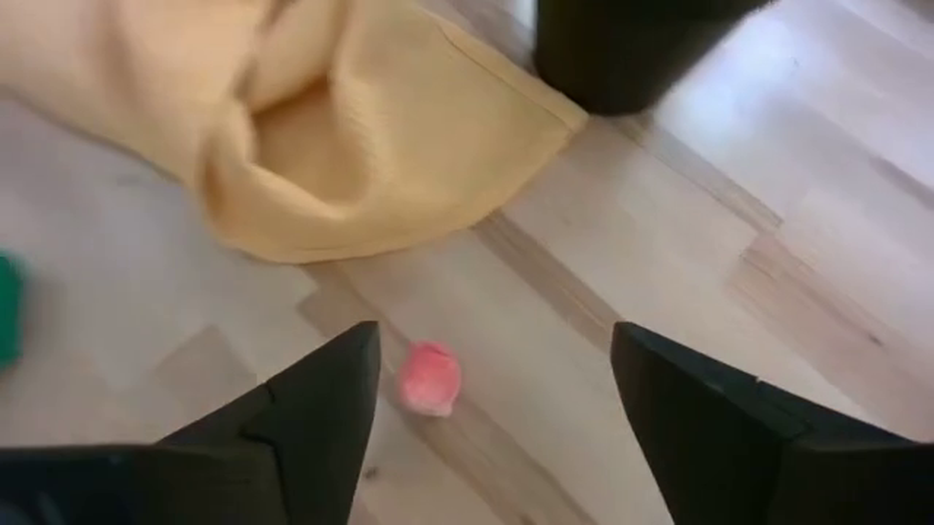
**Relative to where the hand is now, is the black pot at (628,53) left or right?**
right

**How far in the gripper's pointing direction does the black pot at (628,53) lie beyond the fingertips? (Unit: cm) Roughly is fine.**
13 cm

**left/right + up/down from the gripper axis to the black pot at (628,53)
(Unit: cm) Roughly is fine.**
right: 6 cm, then up: 7 cm

